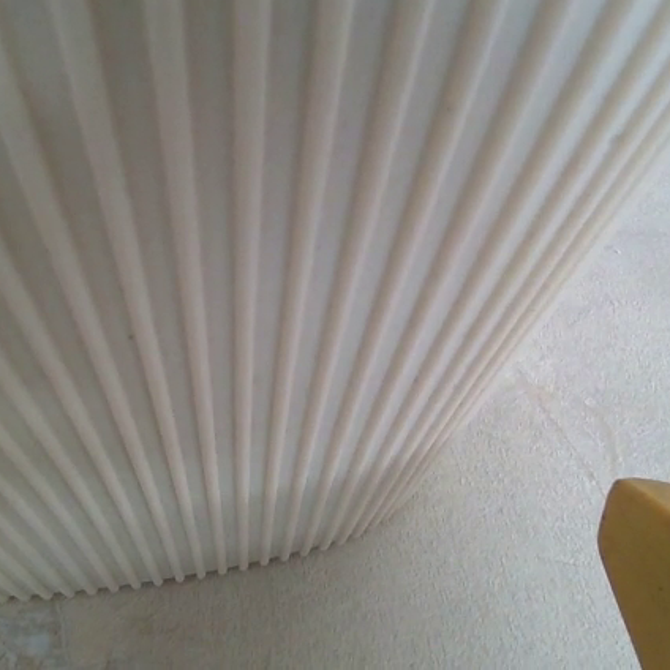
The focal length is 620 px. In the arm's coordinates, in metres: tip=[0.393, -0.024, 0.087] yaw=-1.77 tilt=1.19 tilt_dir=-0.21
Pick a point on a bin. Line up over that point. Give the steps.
Bin: pixel (259, 228)
Going straight down, the gripper lands at: (274, 630)
Gap right in the image ≈ -0.005 m
Gap up in the image ≈ 0.010 m
Image right, in the arm's axes = (cos(yaw), sin(yaw)) = (cos(-1.77), sin(-1.77)) = (-0.198, -0.980)
Image up, in the arm's axes = (-sin(yaw), cos(yaw)) = (0.980, -0.198)
Move = gap right × image right + gap up × image up = -0.005 × (-0.198, -0.980) + 0.010 × (0.980, -0.198) = (0.011, 0.003) m
New position = tip + move = (0.393, -0.024) + (0.011, 0.003) = (0.404, -0.021) m
Distance to move = √(0.011² + 0.003²) = 0.011 m
Lined up before moving (within 0.02 m)? 0.011 < 0.02, so yes
